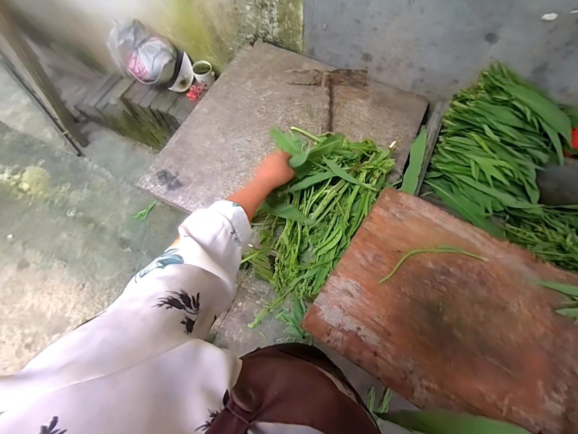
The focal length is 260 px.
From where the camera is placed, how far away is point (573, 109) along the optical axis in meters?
0.610

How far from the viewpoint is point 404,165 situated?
26.69 inches

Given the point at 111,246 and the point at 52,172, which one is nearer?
the point at 111,246

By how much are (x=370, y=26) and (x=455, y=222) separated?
0.539 meters

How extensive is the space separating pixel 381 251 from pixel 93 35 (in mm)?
1712

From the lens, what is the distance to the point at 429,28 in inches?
23.98

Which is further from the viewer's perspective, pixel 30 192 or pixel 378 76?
pixel 30 192

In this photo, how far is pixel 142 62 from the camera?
1.049m

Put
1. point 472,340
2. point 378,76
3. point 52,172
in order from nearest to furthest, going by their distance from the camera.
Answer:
point 472,340 → point 378,76 → point 52,172

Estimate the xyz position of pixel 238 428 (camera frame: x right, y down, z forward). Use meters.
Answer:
(-0.035, 0.146, 0.179)

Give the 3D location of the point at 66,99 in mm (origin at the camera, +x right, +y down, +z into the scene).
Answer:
(-1577, -831, 1827)

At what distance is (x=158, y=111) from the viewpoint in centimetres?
112.0

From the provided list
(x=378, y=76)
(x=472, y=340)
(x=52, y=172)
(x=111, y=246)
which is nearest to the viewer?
(x=472, y=340)

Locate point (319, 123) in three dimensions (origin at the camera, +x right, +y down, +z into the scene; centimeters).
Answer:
(8.5, -25.9, 71.8)

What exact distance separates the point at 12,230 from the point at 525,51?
2247mm

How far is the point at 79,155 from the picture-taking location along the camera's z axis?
1636 mm

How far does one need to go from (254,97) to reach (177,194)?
363 mm

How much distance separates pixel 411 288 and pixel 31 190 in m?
2.085

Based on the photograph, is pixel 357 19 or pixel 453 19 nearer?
pixel 453 19

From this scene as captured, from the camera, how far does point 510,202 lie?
0.639 meters

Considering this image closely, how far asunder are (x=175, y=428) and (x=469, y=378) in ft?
1.680

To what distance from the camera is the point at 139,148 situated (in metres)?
1.586

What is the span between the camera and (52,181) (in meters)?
1.571
